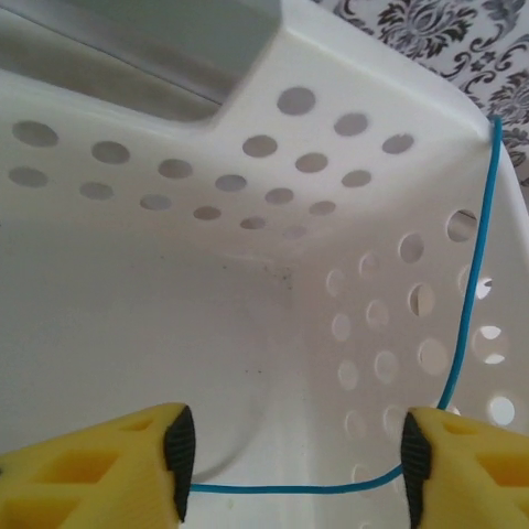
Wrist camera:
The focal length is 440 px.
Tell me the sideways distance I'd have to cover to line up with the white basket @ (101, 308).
left by 5.3 cm

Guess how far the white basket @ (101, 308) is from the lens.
roughly 11.5 cm

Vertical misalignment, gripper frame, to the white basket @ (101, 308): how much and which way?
up by 1.2 cm

